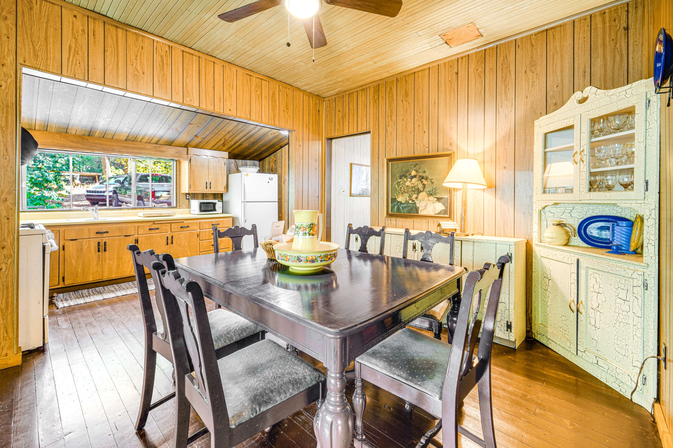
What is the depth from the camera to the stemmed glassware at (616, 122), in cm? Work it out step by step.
Edges: (607, 121), (628, 121)
Actual span across the line of sight ≈ 14.1 cm
Apparent span = 628 - 607 = 21 px
Focal length ≈ 310 px
Depth = focal length * actual span / apparent span = 310 * 14.1 / 21 = 208.1 cm
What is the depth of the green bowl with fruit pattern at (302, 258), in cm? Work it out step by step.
Edges: (275, 256), (336, 256)
Actual span across the line of sight ≈ 32.2 cm
Apparent span = 336 - 275 = 61 px
Depth = focal length * actual span / apparent span = 310 * 32.2 / 61 = 163.6 cm
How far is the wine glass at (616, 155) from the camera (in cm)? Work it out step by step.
Edges: (616, 143), (616, 164)
Actual span across the line of sight ≈ 14.4 cm
Apparent span = 164 - 143 = 21 px
Depth = focal length * actual span / apparent span = 310 * 14.4 / 21 = 212.6 cm
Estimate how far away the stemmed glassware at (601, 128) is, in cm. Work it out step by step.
Edges: (600, 117), (601, 136)
Actual span across the line of sight ≈ 12.9 cm
Apparent span = sqrt((601 - 600)^2 + (136 - 117)^2) = 19 px
Depth = focal length * actual span / apparent span = 310 * 12.9 / 19 = 210.5 cm
